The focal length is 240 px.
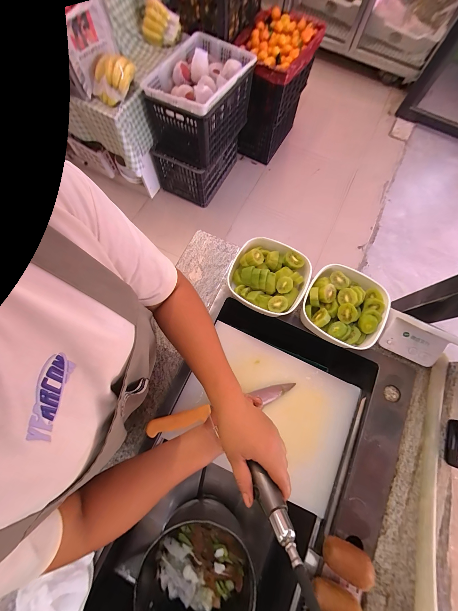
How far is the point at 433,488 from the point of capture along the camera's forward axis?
0.378m

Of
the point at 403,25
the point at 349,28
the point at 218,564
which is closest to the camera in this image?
the point at 218,564

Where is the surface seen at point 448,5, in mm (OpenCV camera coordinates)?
(1352, -1855, 1441)

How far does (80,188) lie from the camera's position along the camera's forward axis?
0.707 ft

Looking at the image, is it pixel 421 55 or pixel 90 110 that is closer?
pixel 90 110

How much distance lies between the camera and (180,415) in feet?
1.544

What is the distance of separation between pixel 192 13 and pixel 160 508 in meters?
1.961

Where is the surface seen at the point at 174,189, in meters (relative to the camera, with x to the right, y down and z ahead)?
(-0.347, -0.744, 1.496)

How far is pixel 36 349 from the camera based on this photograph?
192 mm

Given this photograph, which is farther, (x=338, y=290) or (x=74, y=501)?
(x=338, y=290)

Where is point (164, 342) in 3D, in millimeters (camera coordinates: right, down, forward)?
(-143, 81, 523)

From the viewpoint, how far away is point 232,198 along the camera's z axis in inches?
63.97

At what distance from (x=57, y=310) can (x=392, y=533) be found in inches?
25.19

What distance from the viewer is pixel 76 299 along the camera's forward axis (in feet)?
0.683

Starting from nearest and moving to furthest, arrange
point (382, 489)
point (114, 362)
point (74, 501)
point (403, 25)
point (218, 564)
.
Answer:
point (114, 362) < point (74, 501) < point (382, 489) < point (218, 564) < point (403, 25)

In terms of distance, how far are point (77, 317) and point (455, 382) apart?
2.099ft

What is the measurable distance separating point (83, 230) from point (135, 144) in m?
1.271

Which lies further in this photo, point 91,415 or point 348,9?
point 348,9

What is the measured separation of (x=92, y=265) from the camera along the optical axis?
0.715ft

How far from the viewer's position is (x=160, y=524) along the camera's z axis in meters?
0.602

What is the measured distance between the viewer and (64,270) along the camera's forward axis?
199 millimetres

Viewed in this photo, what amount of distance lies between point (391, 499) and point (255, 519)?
36.6cm

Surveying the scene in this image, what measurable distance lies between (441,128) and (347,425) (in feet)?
6.918
